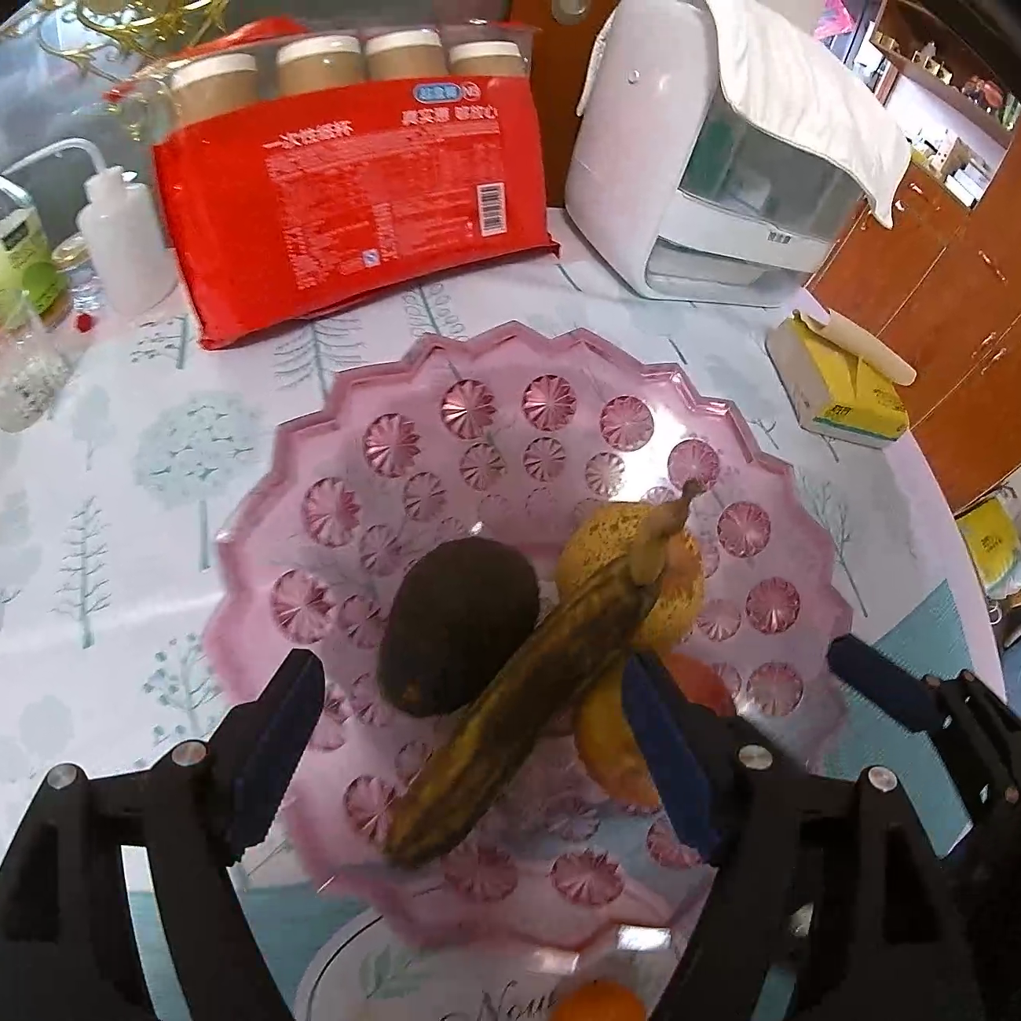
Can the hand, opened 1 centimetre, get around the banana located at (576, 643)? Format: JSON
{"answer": false}
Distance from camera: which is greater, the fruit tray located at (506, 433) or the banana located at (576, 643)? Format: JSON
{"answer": "fruit tray"}
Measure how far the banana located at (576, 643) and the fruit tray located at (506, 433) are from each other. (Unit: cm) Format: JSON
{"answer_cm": 12.4}
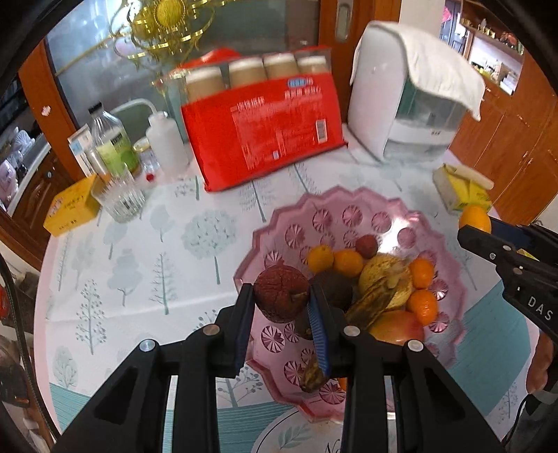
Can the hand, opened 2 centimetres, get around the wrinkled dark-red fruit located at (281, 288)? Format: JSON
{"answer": false}
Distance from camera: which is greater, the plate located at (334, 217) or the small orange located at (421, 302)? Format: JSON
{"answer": "plate"}
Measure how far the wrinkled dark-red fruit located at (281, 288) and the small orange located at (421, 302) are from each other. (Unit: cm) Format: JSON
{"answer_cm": 18.6}
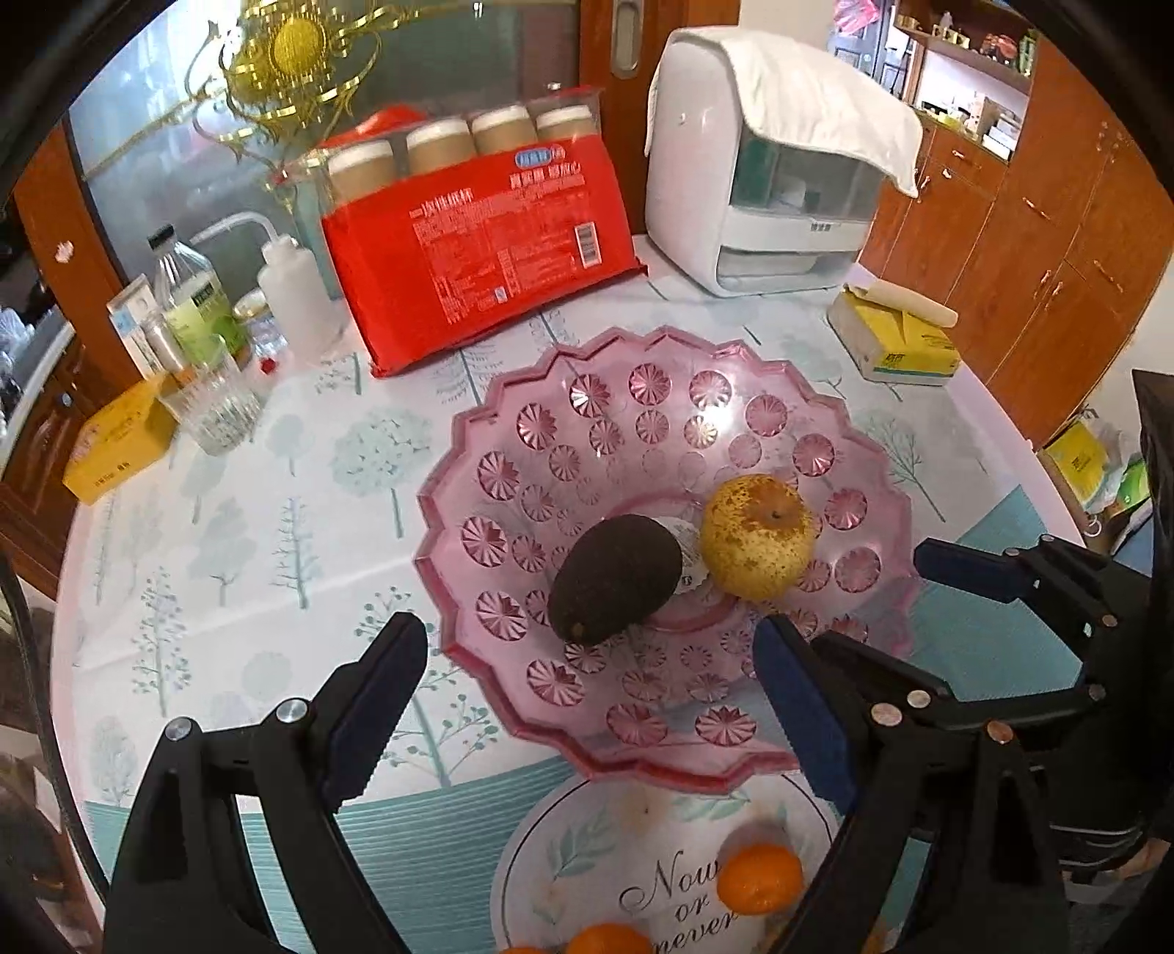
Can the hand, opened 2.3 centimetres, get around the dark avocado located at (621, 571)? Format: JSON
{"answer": false}
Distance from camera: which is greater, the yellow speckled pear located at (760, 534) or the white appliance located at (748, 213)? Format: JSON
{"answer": "white appliance"}
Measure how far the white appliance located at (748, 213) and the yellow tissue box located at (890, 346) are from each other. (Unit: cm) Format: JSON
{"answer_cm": 18.6}
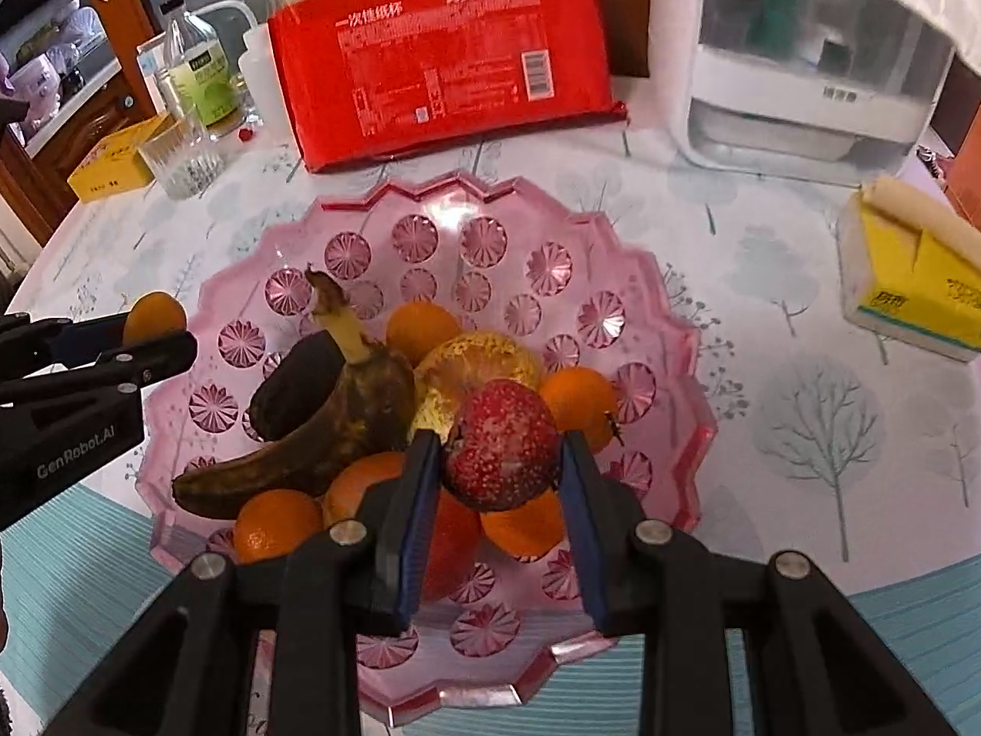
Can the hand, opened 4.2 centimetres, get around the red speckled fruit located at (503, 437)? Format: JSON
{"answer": true}
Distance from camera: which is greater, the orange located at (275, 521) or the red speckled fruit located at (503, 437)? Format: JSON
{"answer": "orange"}
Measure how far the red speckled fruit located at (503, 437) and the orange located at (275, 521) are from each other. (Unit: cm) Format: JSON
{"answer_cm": 12.2}
